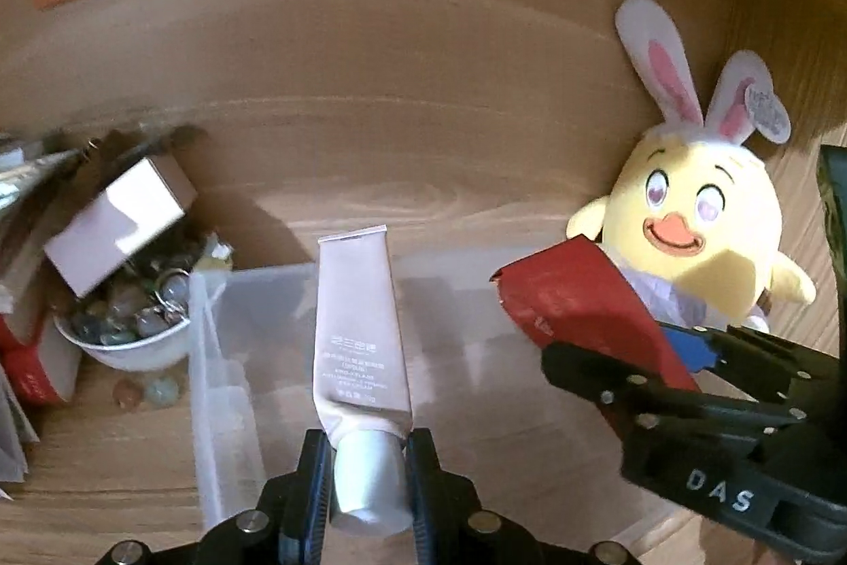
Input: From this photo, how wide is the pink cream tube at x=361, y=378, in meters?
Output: 0.031 m
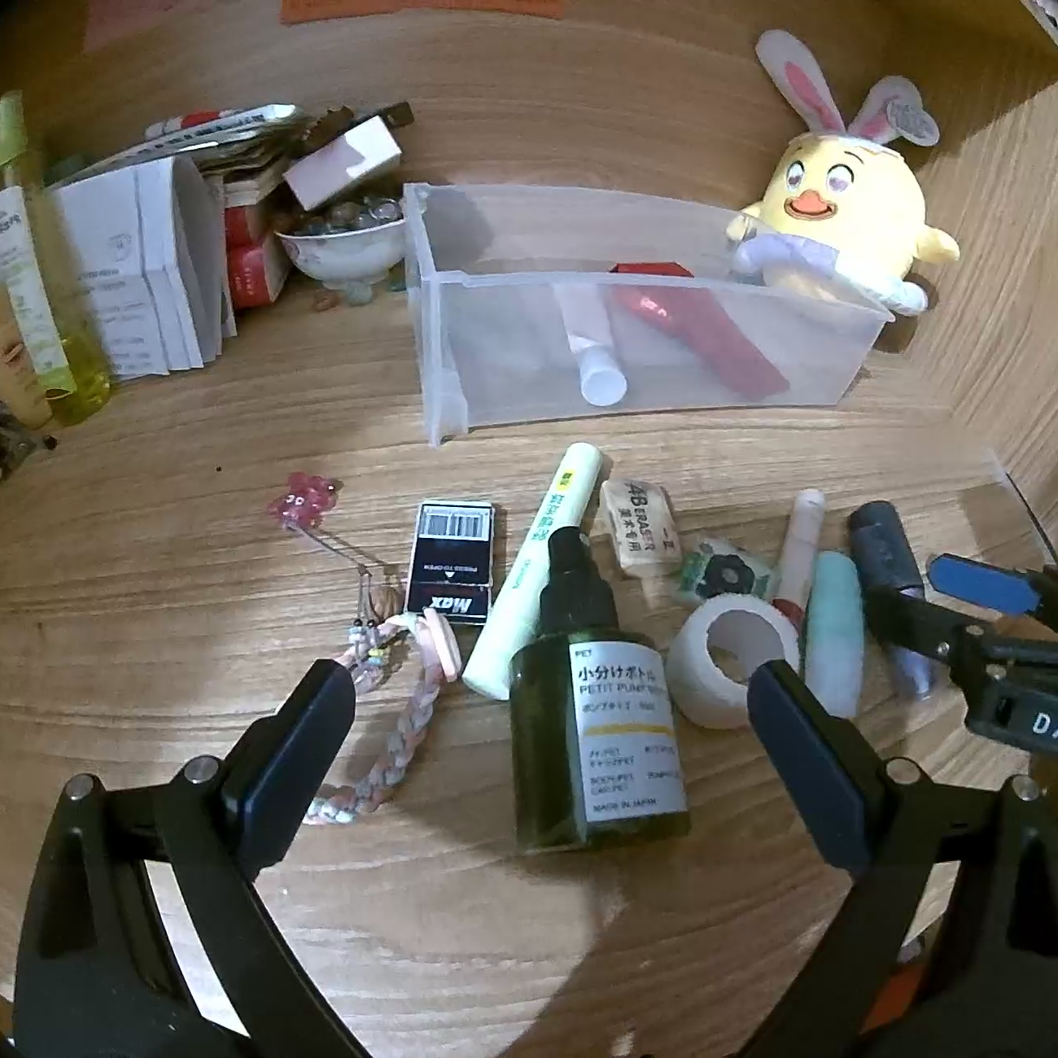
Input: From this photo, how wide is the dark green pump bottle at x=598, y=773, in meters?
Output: 0.037 m
